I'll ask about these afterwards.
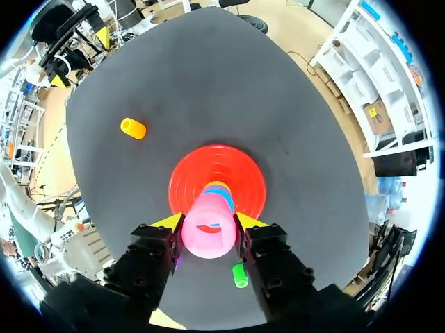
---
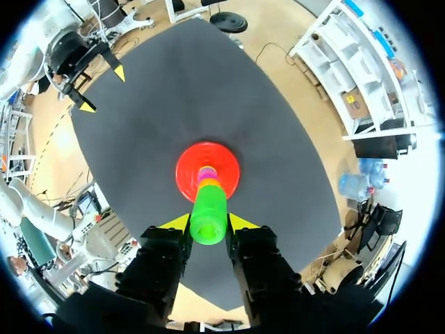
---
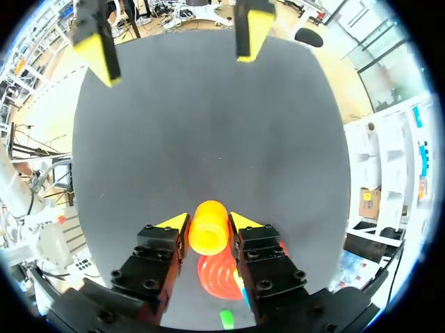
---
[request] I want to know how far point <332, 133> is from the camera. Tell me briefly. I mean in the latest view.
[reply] Point <332, 133> is at a depth of 27.2 centimeters.
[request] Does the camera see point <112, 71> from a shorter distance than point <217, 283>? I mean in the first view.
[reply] no
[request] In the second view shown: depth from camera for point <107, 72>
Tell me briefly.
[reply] Measured from the camera, point <107, 72> is 37.3 centimeters away.
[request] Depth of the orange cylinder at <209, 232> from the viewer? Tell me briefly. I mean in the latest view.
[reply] Looking through the camera, the orange cylinder at <209, 232> is about 8.3 centimeters away.
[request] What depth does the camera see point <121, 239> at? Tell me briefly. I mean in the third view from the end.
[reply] From where the picture was taken, point <121, 239> is about 26.3 centimeters away.
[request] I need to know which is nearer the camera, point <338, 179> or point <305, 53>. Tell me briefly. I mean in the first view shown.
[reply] Point <338, 179> and point <305, 53> differ in depth, and the closer of them is point <338, 179>.
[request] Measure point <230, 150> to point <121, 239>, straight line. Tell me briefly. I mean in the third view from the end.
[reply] The straight-line distance between point <230, 150> and point <121, 239> is 32.2 centimeters.
